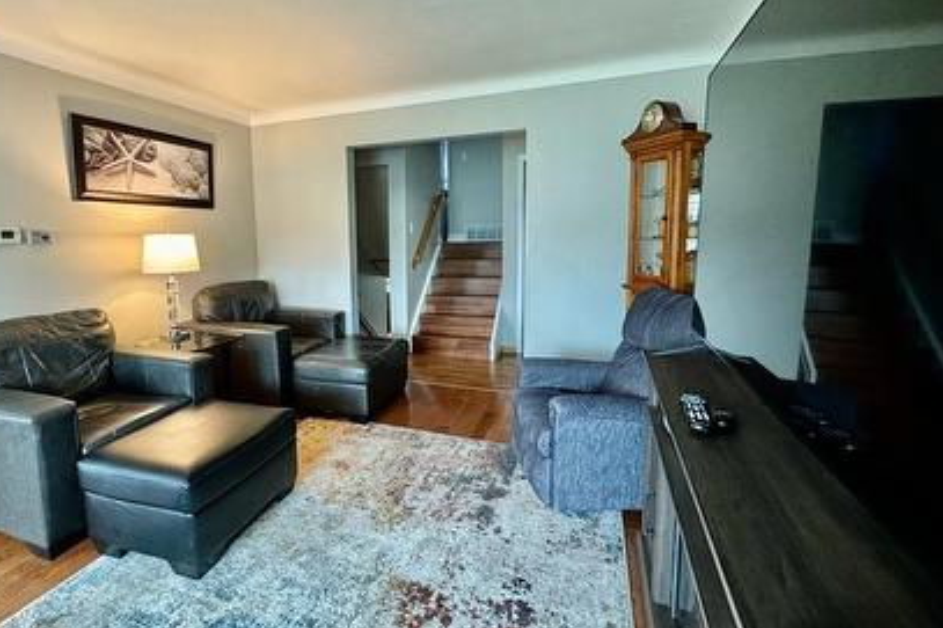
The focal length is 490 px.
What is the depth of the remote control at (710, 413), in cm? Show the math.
Edges: (679, 399), (733, 430)
Real span parallel to the image plane ≈ 15.6 cm
Span in the image = √((733 - 679)² + (430 - 399)²) = 62 px
Depth = focal length × real span / span in the image = 490 × 15.6 / 62 = 123.3 cm
